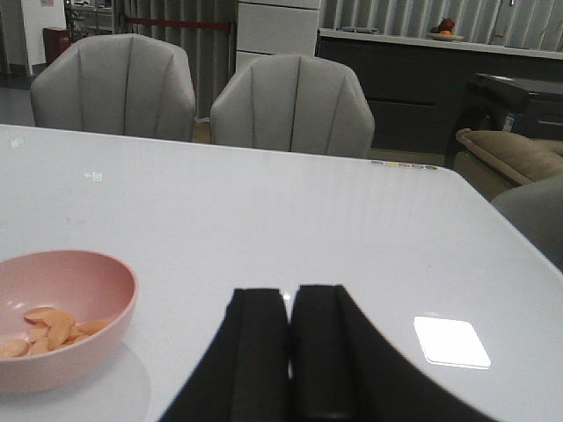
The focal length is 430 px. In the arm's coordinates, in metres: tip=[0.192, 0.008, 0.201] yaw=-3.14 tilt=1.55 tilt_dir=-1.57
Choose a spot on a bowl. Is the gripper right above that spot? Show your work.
Bowl: pixel (91, 285)
Spot straight below the gripper: (290, 319)
Offset right in the image ≈ -0.164 m
Offset up in the image ≈ 0.228 m
Image right, in the arm's axes = (cos(yaw), sin(yaw)) = (cos(-3.14), sin(-3.14)) = (-1.000, -0.002)
Image up, in the arm's axes = (-sin(yaw), cos(yaw)) = (0.002, -1.000)
Move = offset right * image right + offset up * image up = -0.164 * (-1.000, -0.002) + 0.228 * (0.002, -1.000) = (0.164, -0.228) m
New position = tip + move = (0.192, 0.008) + (0.164, -0.228) = (0.356, -0.220) m
Distance to move = sqrt(0.164^2 + (-0.228)^2) = 0.281 m
Lined up (within 0.02 m)? 0.281 >= 0.02, so no
